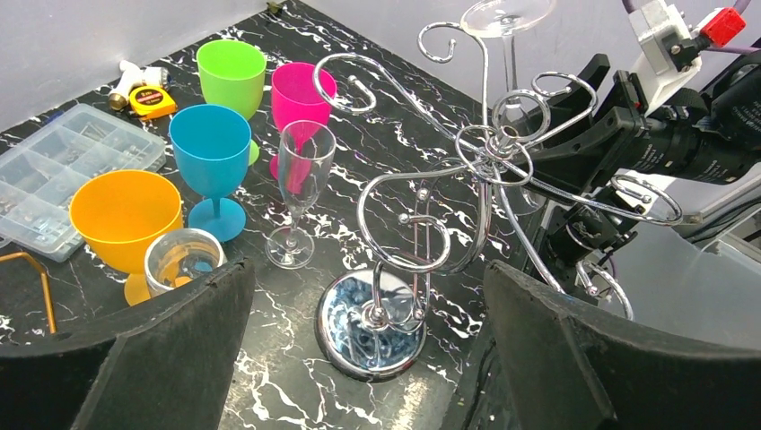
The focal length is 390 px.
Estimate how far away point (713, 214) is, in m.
0.75
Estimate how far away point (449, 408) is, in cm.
47.7
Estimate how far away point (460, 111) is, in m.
0.83
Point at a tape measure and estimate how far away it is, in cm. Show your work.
Pixel: (152, 103)
Endpoints: (131, 105), (170, 98)
Span in the image = √((170 - 131)² + (105 - 98)²) = 40 px
True span ≈ 5.8 cm
Distance = focal length · true span / span in the image = 390 · 5.8 / 40 = 56.5 cm
